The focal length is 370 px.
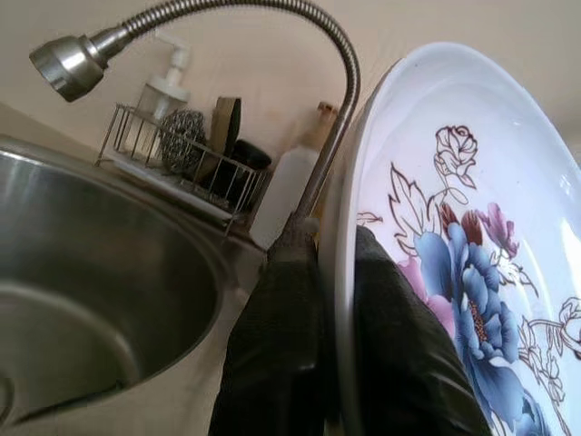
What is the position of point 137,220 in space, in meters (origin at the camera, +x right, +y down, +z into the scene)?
(-0.170, 0.007, 0.413)

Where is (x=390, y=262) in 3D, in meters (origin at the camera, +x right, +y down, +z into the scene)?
(0.019, 0.009, 0.070)

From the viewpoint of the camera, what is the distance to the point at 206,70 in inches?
19.06

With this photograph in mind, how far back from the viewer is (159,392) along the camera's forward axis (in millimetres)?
181

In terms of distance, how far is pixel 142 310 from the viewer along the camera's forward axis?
1.296 ft

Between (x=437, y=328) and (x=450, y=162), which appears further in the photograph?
(x=450, y=162)

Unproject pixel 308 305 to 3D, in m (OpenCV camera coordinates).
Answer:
(0.003, 0.015, 0.062)

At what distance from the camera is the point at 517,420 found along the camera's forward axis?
0.133 metres

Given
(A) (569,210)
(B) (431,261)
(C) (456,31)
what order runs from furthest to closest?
(C) (456,31)
(A) (569,210)
(B) (431,261)

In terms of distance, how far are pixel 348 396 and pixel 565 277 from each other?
0.177 m

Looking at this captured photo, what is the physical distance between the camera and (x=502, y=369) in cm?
14.0

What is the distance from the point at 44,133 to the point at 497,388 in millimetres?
570

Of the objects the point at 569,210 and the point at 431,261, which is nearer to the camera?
the point at 431,261

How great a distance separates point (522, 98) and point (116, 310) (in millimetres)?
424

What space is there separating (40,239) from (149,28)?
279 mm

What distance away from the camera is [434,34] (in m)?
0.431

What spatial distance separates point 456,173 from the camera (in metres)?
0.160

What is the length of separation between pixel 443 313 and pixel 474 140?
0.084 meters

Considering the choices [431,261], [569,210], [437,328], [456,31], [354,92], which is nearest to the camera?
[437,328]

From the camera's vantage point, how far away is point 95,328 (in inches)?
16.54

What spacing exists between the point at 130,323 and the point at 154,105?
0.264 m

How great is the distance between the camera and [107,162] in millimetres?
448

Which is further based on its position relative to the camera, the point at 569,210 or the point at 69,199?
the point at 69,199
